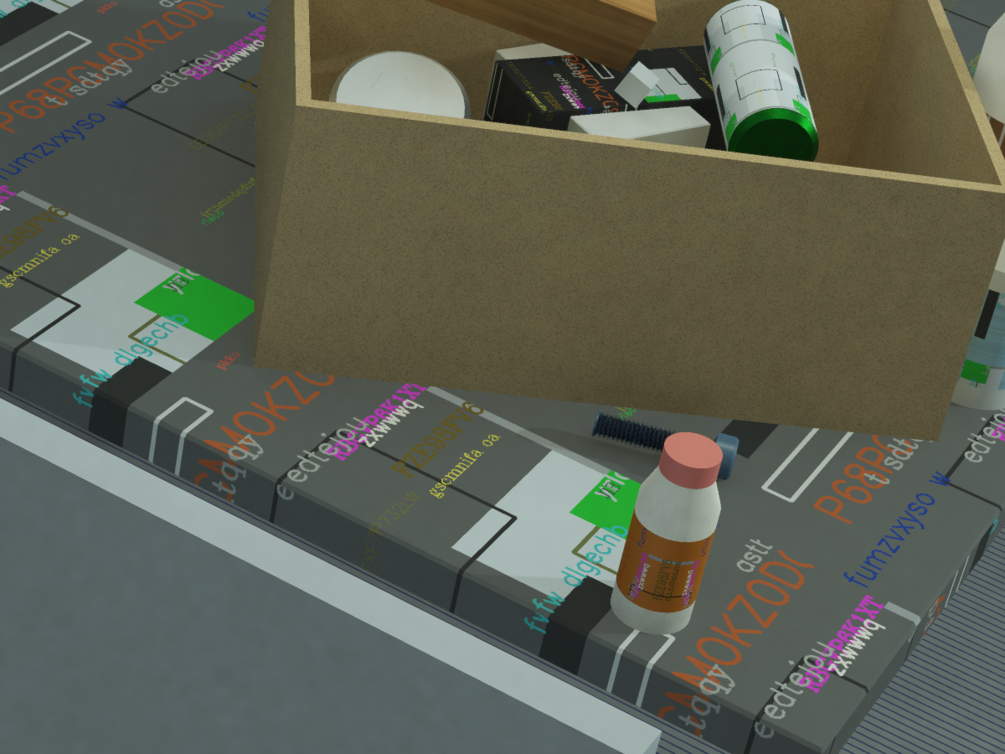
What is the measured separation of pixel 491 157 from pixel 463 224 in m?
0.045

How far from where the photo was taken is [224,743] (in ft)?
3.649

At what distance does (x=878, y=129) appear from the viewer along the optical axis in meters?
1.829

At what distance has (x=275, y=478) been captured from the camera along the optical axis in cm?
152.5

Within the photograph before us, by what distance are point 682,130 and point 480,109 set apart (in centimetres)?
18.7

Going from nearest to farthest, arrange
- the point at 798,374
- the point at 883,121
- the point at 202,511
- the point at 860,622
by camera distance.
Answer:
the point at 202,511
the point at 860,622
the point at 798,374
the point at 883,121

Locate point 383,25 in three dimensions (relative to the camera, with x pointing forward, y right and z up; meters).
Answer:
(1.815, -0.075, 0.223)

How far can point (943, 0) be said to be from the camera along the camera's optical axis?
2.158 m

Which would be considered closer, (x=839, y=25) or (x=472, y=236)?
(x=472, y=236)

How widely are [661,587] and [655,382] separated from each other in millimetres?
202

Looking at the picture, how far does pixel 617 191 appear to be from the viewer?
155.4 centimetres

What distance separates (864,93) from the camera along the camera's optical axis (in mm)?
1867

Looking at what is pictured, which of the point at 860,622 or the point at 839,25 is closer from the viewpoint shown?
the point at 860,622

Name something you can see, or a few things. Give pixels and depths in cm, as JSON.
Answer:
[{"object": "bottle", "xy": [669, 537], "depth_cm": 143.9}, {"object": "cube", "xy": [636, 85], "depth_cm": 170.7}]

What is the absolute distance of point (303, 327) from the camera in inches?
62.65

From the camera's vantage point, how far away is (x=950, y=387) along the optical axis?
1.646m

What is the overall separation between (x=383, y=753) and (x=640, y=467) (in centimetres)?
54.3

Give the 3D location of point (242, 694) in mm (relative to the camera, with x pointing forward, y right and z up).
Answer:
(1095, -99, -122)
